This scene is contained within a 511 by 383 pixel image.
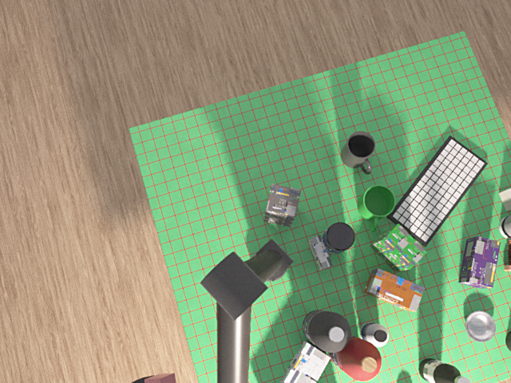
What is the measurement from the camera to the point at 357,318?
141.7cm

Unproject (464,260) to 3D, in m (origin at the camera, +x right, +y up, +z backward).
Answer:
(0.564, -0.187, -1.435)

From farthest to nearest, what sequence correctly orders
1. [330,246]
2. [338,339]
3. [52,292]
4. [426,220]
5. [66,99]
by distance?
1. [66,99]
2. [52,292]
3. [426,220]
4. [330,246]
5. [338,339]

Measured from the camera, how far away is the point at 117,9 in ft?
7.732

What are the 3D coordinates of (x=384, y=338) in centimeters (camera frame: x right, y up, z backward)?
(31.2, -35.7, -128.7)

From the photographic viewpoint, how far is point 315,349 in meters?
1.335

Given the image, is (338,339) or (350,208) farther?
(350,208)

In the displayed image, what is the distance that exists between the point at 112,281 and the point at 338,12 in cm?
151.0

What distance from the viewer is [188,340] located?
1404 millimetres

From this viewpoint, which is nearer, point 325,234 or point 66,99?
point 325,234

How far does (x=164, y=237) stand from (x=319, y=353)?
512 mm

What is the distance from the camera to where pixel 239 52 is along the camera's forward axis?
2319 millimetres

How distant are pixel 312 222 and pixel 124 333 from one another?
1.028m

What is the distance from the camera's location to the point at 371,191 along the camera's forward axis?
1.469m

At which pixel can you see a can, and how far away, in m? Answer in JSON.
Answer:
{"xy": [338, 238], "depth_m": 1.349}

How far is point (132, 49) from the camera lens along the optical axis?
2319 mm

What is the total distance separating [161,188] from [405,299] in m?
0.716

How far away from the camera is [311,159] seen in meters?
1.502

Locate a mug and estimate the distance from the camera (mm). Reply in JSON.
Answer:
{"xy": [359, 148], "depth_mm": 1505}
